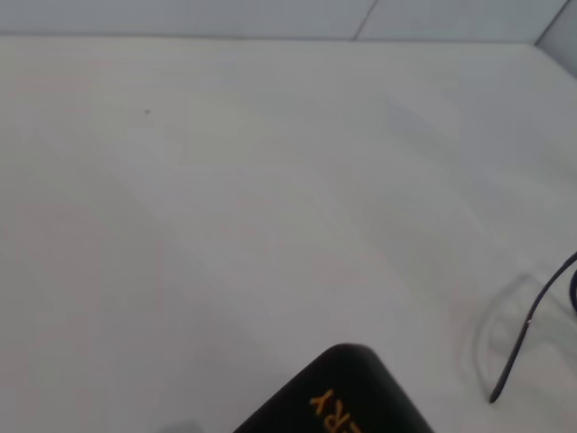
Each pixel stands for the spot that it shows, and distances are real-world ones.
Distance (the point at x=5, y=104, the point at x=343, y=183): 19.6 cm
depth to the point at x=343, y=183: 43.6 cm
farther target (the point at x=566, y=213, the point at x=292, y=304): the point at x=566, y=213
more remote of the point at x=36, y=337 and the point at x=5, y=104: the point at x=5, y=104
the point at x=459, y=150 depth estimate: 55.0 cm
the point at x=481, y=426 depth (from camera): 33.3 cm
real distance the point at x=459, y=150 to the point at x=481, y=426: 26.8 cm
